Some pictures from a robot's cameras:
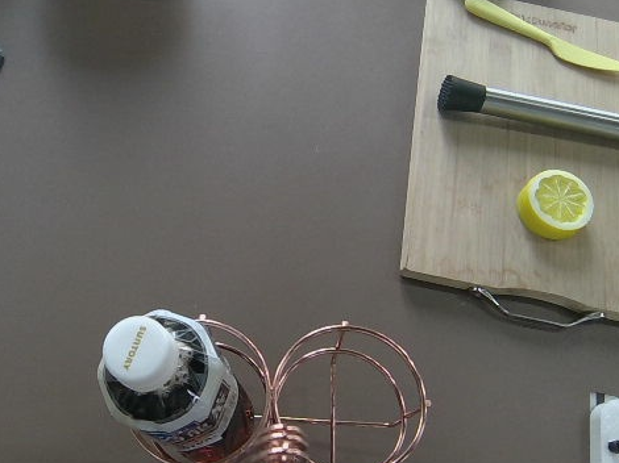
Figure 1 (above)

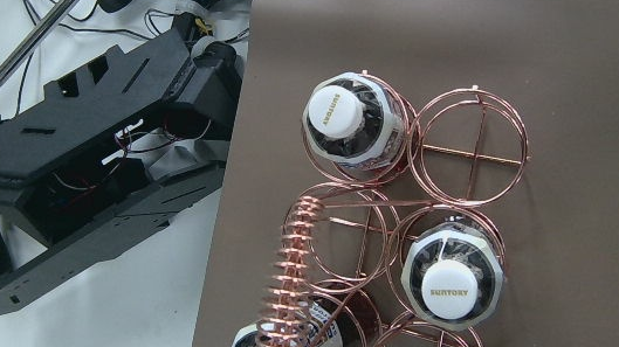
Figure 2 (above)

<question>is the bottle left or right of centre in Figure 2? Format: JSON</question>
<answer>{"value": "right"}</answer>
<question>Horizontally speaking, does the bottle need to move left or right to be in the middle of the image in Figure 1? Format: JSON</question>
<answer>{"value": "right"}</answer>
